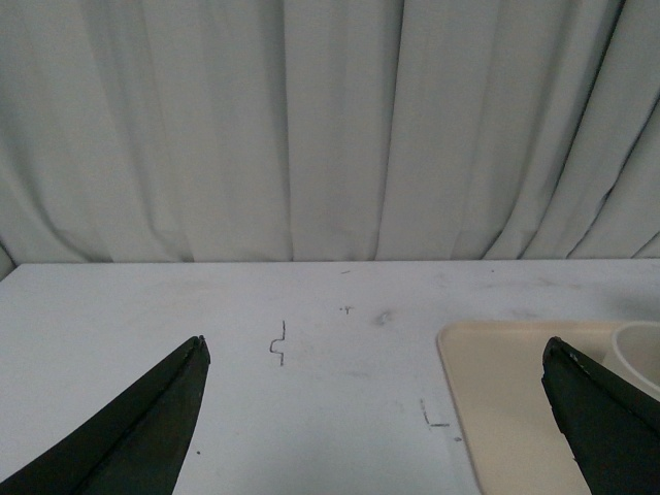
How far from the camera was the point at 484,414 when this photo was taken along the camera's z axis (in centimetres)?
37.4

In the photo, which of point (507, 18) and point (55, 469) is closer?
point (55, 469)

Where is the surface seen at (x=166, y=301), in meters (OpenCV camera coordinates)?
(-0.208, 0.062, 0.525)

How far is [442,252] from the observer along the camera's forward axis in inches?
23.20

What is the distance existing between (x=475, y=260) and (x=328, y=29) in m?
0.38

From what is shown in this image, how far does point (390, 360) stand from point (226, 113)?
1.058 feet

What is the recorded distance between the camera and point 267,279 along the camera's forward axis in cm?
56.5

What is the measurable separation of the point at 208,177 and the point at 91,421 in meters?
0.46

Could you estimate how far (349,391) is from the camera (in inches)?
15.74

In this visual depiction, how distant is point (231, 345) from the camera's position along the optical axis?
1.498 feet

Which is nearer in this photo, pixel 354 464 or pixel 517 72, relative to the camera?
pixel 354 464

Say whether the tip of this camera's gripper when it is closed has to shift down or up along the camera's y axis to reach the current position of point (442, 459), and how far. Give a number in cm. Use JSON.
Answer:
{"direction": "down", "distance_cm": 14.8}

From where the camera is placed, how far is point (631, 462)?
0.07 meters

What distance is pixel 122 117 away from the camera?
0.46 meters

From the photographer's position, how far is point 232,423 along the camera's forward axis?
1.211ft

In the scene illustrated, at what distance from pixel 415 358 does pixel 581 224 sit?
31.5cm

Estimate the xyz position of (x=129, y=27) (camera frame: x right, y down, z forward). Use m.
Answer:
(-0.204, -0.230, 0.415)

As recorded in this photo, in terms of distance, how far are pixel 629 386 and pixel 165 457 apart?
3.67 inches

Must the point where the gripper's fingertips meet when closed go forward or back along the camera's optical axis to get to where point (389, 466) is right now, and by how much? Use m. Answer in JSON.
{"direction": "forward", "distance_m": 0.230}

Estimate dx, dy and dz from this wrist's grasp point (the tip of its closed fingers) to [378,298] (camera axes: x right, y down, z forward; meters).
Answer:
(0.055, 0.036, 0.428)

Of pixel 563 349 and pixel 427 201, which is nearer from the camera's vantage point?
pixel 563 349

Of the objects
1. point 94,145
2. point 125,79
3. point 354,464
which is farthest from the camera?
point 94,145

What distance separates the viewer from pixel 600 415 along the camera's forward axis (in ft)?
0.26

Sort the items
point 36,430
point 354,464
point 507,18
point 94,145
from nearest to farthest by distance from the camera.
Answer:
point 354,464 < point 36,430 < point 507,18 < point 94,145

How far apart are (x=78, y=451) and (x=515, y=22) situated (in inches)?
19.44

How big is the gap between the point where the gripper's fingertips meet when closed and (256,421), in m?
0.31

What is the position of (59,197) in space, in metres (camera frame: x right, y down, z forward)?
(-0.351, -0.073, 0.530)
